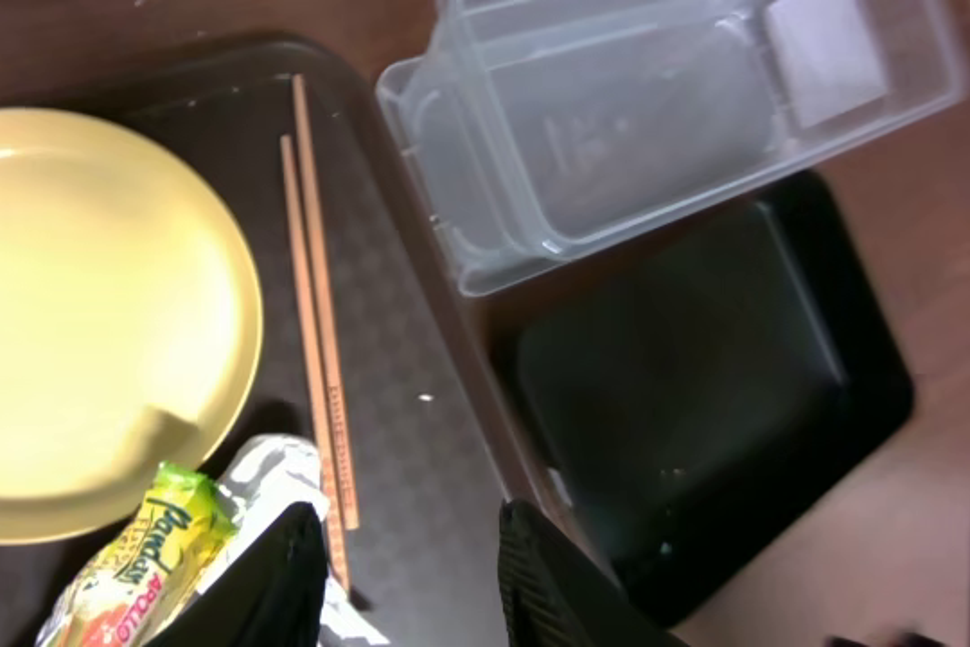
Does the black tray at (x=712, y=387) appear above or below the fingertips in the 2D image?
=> In the 2D image, the black tray at (x=712, y=387) is above the fingertips.
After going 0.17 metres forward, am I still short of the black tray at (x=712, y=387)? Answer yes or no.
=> yes
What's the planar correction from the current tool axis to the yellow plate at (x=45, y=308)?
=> Go 0.159 metres left and 0.035 metres down.
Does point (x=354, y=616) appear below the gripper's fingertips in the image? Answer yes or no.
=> Yes.
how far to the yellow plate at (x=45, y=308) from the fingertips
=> approx 0.231 metres
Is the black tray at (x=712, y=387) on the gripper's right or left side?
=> Easy: right.
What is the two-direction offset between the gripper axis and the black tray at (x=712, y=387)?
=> You'd move 0.202 metres right and 0.132 metres down.
